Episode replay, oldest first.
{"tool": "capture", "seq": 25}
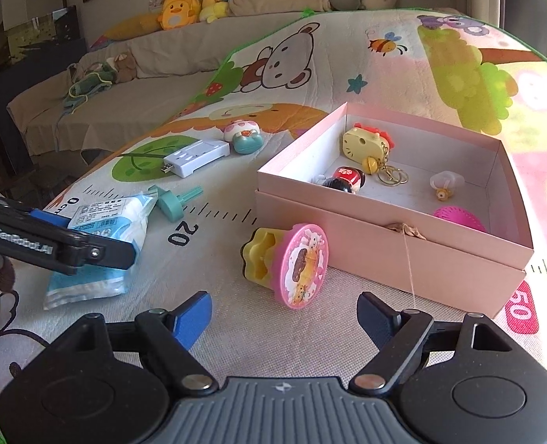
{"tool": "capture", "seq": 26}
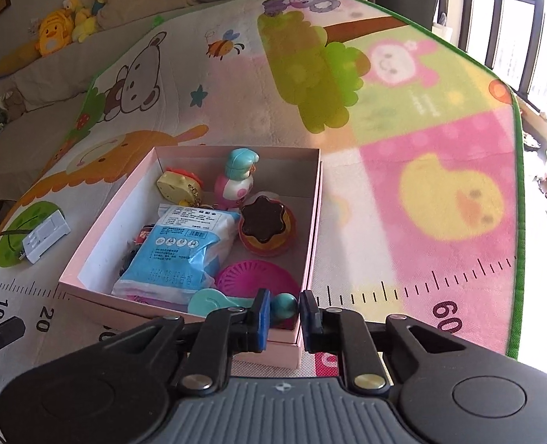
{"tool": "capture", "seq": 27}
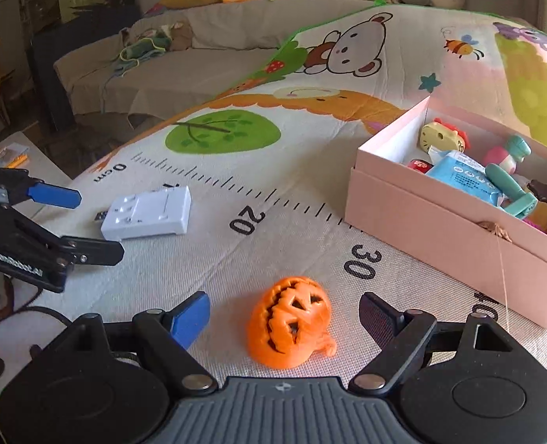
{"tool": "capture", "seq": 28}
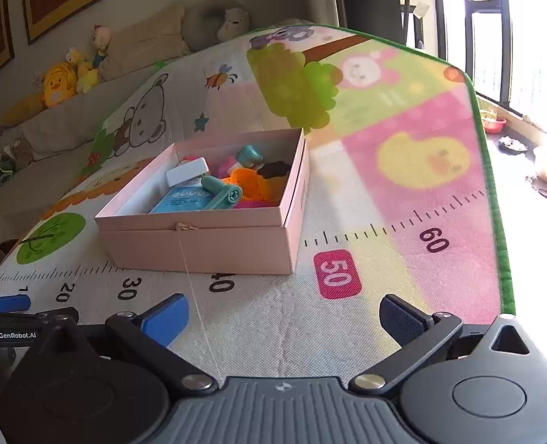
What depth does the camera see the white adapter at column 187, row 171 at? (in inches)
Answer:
12.4
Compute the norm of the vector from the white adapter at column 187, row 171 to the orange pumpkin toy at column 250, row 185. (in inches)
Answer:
2.9
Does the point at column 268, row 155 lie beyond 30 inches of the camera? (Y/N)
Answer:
N
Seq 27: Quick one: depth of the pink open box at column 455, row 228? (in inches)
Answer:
6.5
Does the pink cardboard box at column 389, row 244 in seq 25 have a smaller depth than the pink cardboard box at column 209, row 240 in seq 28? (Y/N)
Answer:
Y
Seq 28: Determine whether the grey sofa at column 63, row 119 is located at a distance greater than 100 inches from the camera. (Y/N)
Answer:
N
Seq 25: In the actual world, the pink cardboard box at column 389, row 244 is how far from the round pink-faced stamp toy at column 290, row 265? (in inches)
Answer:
2.6
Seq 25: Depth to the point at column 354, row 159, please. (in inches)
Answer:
13.3
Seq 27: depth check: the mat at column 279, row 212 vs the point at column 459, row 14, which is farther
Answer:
point at column 459, row 14
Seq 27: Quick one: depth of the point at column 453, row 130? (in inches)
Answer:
10.8
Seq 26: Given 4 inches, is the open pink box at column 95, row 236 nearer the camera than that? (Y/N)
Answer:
N
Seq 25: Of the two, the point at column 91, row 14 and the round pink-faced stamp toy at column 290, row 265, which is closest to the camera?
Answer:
round pink-faced stamp toy at column 290, row 265
